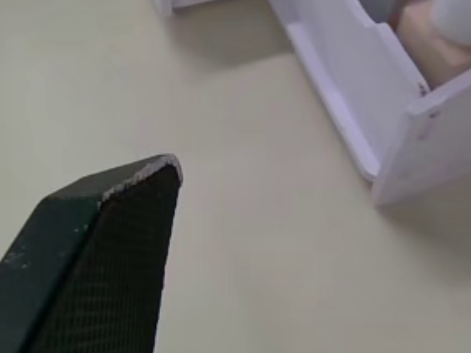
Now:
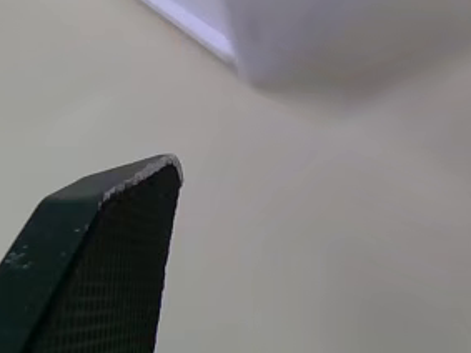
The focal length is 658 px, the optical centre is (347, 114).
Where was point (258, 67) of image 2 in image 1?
[393, 195]
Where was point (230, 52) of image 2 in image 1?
[374, 174]
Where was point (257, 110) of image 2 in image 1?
[376, 240]
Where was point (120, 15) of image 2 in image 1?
[273, 60]
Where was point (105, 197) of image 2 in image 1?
on the gripper
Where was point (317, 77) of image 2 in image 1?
[441, 226]
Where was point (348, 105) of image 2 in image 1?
[462, 274]
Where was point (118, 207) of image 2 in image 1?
on the gripper
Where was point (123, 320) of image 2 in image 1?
on the gripper
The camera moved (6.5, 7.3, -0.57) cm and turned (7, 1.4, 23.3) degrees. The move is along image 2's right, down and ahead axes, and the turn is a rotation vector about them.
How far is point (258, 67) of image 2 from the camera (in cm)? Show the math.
In image 1: (393, 195)
Lens distortion: small
Without the rotation = (393, 195) rotated by (-7, -1.4, -23.3) degrees = (423, 253)
Parallax in y = 253 - 67 = 186 px
Pixels from centre = 253 - 114 = 139 px
Depth = (focal length · move down - pixels from centre · move ahead) / parallax = (658 · 7.3 - 139 · (-0.57)) / 186 = (4803.4 - (-79.23)) / 186 = 4882.63 / 186 = 26.3 cm
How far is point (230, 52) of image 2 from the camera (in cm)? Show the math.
In image 1: (374, 174)
Lens distortion: small
Without the rotation = (374, 174) rotated by (-7, -1.4, -23.3) degrees = (397, 241)
Parallax in y = 241 - 52 = 189 px
Pixels from centre = 241 - 114 = 127 px
Depth = (focal length · move down - pixels from centre · move ahead) / parallax = (658 · 7.3 - 127 · (-0.57)) / 189 = (4803.4 - (-72.39)) / 189 = 4875.79 / 189 = 25.8 cm
